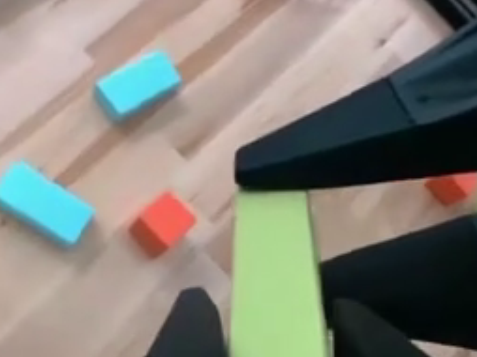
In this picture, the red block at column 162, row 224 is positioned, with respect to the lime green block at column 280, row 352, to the left.
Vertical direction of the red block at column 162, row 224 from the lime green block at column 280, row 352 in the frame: up
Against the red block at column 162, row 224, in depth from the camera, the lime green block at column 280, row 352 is closer.
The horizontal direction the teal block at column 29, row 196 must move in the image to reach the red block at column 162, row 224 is right.
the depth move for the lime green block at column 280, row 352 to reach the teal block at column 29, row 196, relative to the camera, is farther
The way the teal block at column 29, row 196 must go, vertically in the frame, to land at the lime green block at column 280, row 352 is down.
